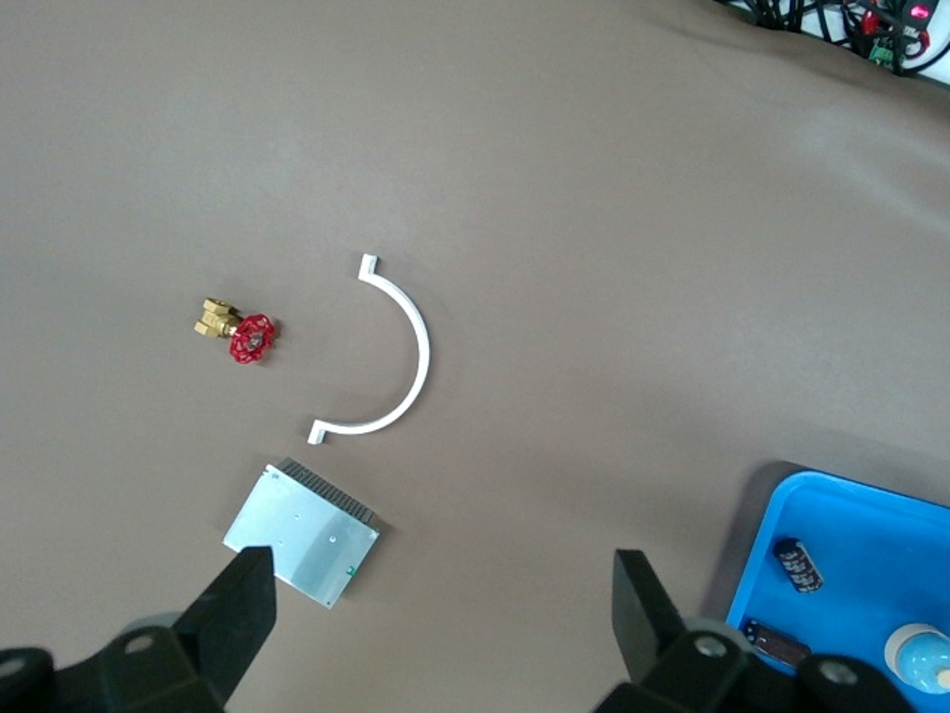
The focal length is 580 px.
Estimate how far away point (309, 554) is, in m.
0.576
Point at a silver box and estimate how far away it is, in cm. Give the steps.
Location: (318, 531)
Endpoints: (249, 496), (360, 565)
Span in the image = √((360 − 249)² + (565 − 496)²) = 131 px
Actual span ≈ 13.0 cm
Distance = focal length × actual span ÷ span in the image = 580 × 13.0 ÷ 131 = 57.6 cm
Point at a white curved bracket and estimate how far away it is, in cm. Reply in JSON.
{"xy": [367, 271], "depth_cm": 55.9}
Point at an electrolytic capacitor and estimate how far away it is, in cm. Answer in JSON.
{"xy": [790, 550], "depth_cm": 56.8}
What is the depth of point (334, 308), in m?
0.585
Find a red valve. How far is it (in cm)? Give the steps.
Location: (253, 340)
Endpoints: (236, 361), (267, 317)
Span in the image = √((267 − 236)² + (361 − 317)²) = 54 px
Actual span ≈ 5.2 cm
Distance = focal length × actual span ÷ span in the image = 580 × 5.2 ÷ 54 = 55.9 cm
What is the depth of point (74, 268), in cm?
58.8
